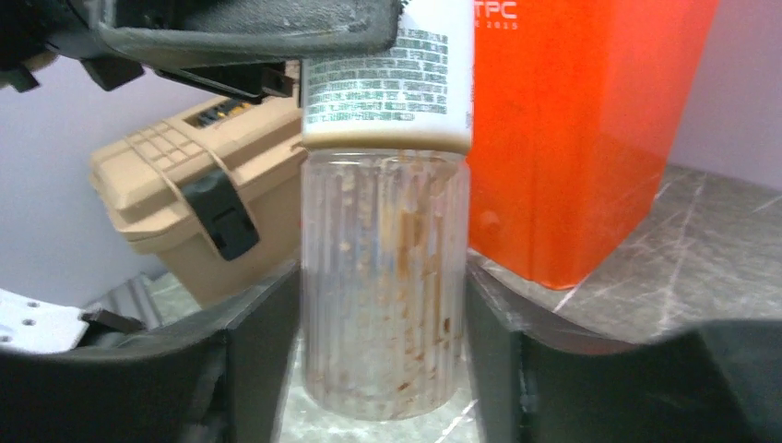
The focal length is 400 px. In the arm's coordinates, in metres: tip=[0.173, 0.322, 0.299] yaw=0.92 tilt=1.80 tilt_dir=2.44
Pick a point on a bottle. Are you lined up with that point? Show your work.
Bottle: pixel (386, 101)
Where the gripper would land, going straight down: (382, 269)
Gap right in the image ≈ 0.017 m
Gap up in the image ≈ -0.006 m (measured parallel to the ground, though from here the point appears above the landing spot)
Image right, in the arm's axes = (cos(yaw), sin(yaw)) = (cos(0.92), sin(0.92)) = (0.606, 0.796)
Image up, in the arm's axes = (-sin(yaw), cos(yaw)) = (-0.796, 0.606)
Move = gap right × image right + gap up × image up = 0.017 × (0.606, 0.796) + (-0.006) × (-0.796, 0.606) = (0.015, 0.010) m
Target = tip + move = (0.173, 0.322) + (0.015, 0.010) = (0.188, 0.332) m
Distance to move = √(0.015² + 0.010²) = 0.018 m
Lined up (within 0.02 m)? 0.018 < 0.02, so yes
